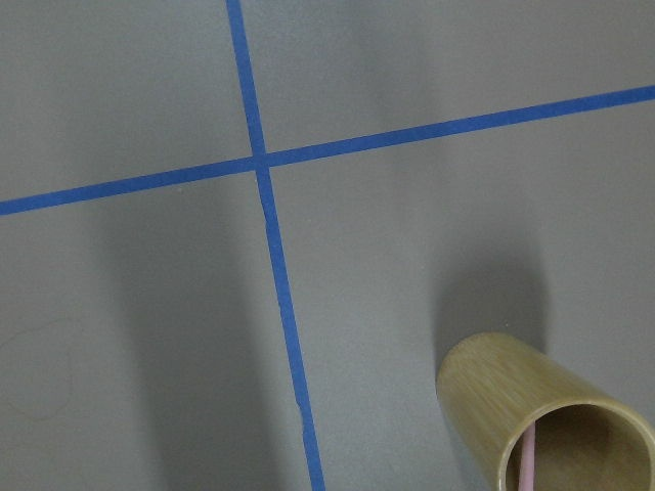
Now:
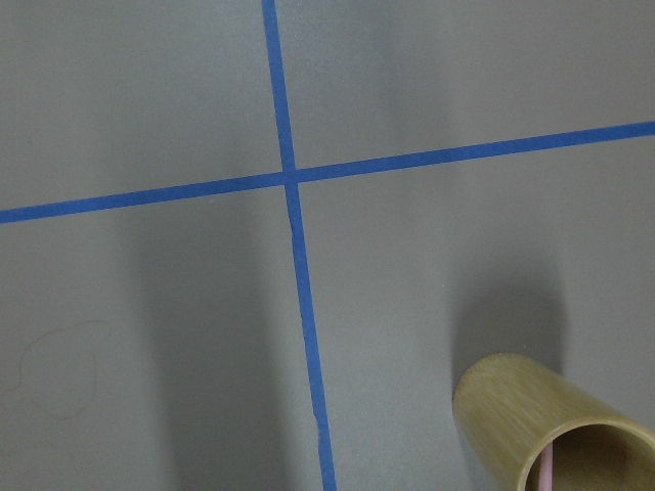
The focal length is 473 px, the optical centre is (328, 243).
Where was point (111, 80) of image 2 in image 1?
[66, 66]
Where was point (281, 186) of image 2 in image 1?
[252, 171]
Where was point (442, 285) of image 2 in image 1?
[422, 267]
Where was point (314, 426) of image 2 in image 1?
[298, 414]
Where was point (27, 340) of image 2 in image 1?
out of view
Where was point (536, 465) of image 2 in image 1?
[518, 447]
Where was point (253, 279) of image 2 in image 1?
[227, 269]
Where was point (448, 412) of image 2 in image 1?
[432, 394]
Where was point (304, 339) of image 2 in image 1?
[283, 327]
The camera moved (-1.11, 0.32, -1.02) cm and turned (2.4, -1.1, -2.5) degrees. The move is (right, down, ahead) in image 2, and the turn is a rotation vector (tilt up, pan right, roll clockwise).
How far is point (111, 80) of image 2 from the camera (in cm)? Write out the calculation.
Match in image 1: (66, 66)
Lens distortion: small
Without the rotation = (66, 66) rotated by (-2.4, 1.1, 2.5) degrees = (89, 79)
Parallax in x = 89 - 111 = -22 px
Pixels from centre = 89 - 328 = -239 px
Depth = (focal length * move right - pixels from centre * move ahead) / parallax = (473 * (-1.11) - (-239) * (-1.02)) / (-22) = (-525.03 - 243.78) / (-22) = -768.81 / (-22) = 34.9 cm
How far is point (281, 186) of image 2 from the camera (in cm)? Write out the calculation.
Match in image 1: (252, 171)
Lens distortion: small
Without the rotation = (252, 171) rotated by (-2.4, 1.1, 2.5) degrees = (264, 188)
Parallax in x = 264 - 281 = -17 px
Pixels from centre = 264 - 328 = -64 px
Depth = (focal length * move right - pixels from centre * move ahead) / parallax = (473 * (-1.11) - (-64) * (-1.02)) / (-17) = (-525.03 - 65.28) / (-17) = -590.31 / (-17) = 34.7 cm
